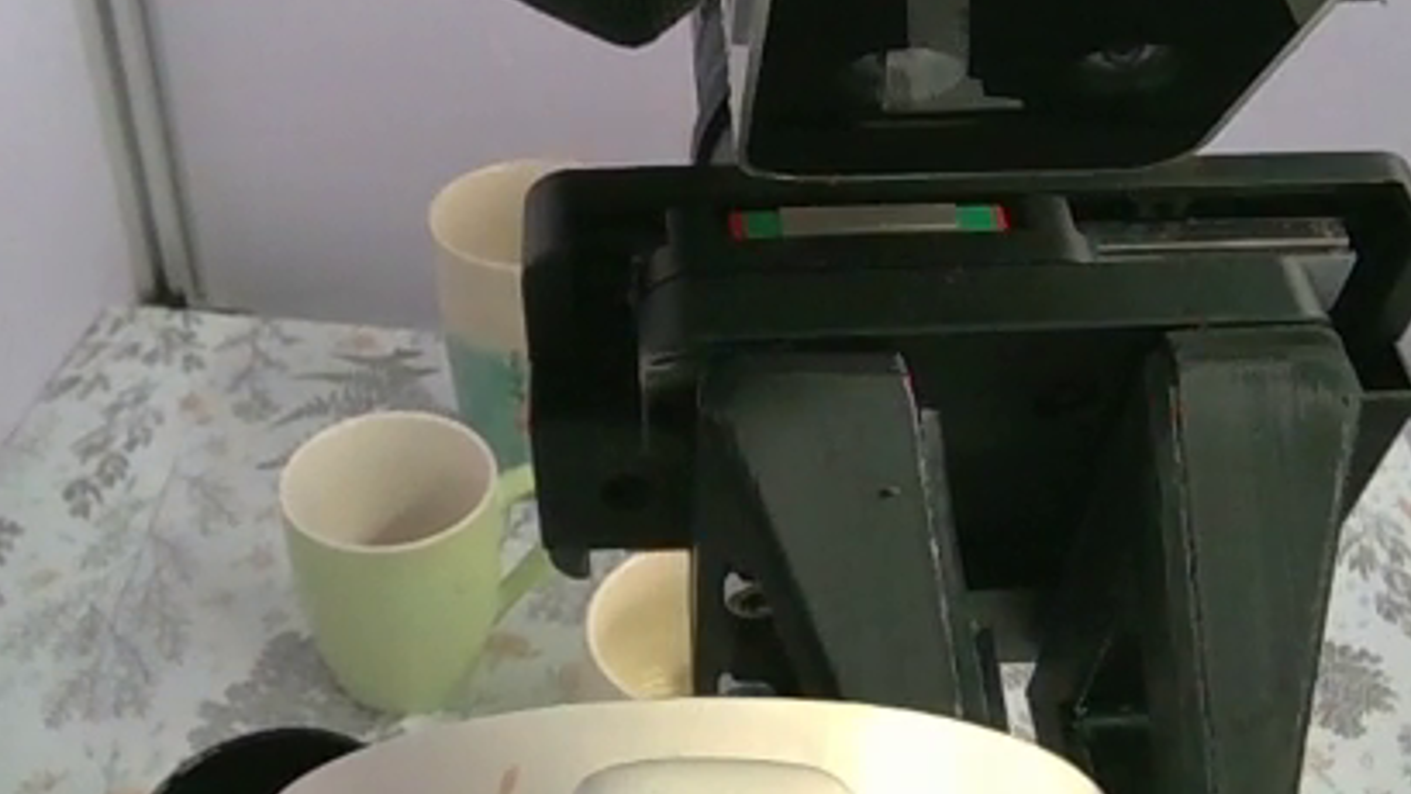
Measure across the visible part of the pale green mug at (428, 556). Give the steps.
True size ≈ 7.8 cm
Endpoints: (298, 583), (505, 541)
Size in the image = √((505 − 298)² + (583 − 541)²) = 211 px
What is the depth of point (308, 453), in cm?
57.9
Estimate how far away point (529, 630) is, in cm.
64.5
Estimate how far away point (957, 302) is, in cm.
15.2
